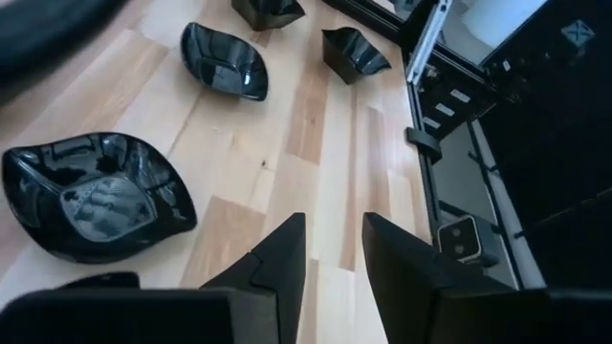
Depth estimate for the glossy black wavy-rimmed mini plate at (88,194), please. Report lengths in centimetres. Answer: 18.1 centimetres
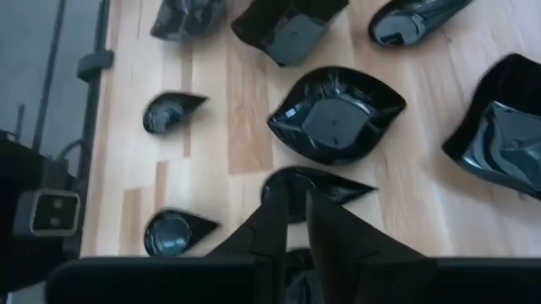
Depth estimate for the leaf-shaped plate at (337,116), please. Report lengths in centimetres. Answer: 21.9 centimetres
